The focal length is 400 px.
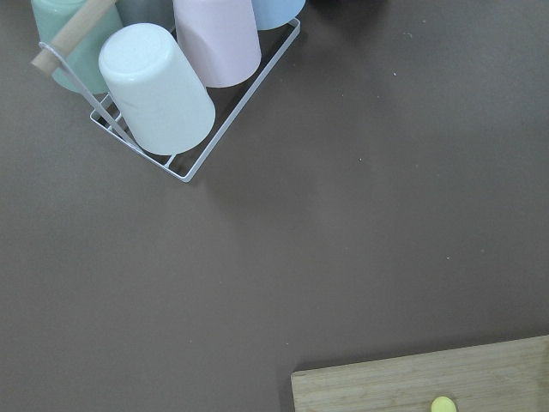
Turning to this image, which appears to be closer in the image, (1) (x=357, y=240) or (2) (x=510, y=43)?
(1) (x=357, y=240)

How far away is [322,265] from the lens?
40.3 cm

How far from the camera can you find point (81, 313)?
1.306ft

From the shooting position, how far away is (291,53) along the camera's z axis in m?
0.465

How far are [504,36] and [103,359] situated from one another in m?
0.560

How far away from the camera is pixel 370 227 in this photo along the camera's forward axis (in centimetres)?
41.1

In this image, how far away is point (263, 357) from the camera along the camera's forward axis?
38.3 cm

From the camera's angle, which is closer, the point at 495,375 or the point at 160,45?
the point at 160,45

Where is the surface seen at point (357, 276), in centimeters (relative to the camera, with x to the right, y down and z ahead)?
(8.2, 6.8, 39.9)

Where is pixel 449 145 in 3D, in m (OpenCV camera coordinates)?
(0.188, -0.068, 0.431)

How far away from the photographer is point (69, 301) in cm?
40.2

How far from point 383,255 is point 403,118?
15.5 centimetres

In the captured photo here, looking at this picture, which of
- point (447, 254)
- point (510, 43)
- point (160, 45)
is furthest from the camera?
point (510, 43)

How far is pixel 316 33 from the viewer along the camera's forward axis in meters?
0.470

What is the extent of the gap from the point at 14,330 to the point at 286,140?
33.8 cm

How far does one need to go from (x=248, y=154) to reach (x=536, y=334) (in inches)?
13.27

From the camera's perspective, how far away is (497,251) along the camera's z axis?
1.315 ft

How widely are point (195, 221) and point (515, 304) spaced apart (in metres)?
0.329

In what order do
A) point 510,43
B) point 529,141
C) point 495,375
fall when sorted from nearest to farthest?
point 495,375 → point 529,141 → point 510,43

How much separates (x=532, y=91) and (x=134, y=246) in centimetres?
46.6

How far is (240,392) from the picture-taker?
0.376 metres

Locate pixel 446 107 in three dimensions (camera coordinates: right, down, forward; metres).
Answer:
(0.190, -0.111, 0.442)

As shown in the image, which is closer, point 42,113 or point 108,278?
point 108,278
